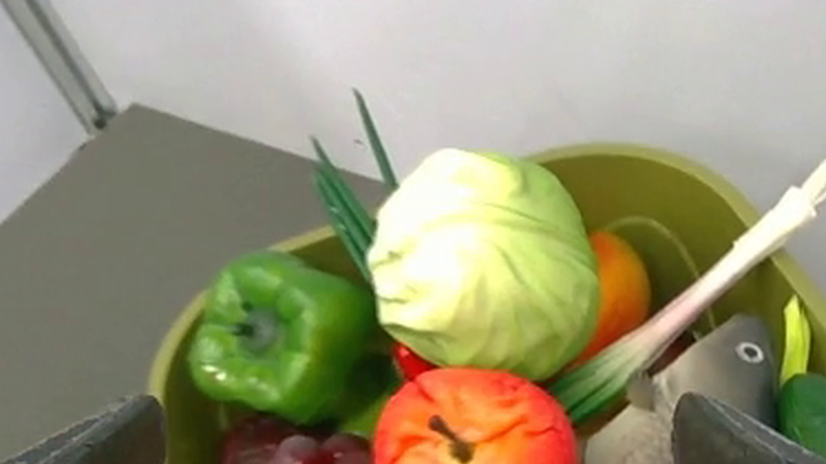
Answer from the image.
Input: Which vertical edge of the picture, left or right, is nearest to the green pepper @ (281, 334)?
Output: left
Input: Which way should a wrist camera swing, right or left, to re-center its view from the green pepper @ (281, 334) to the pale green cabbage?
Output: right
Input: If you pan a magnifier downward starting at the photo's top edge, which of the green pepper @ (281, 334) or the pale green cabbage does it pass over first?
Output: the pale green cabbage
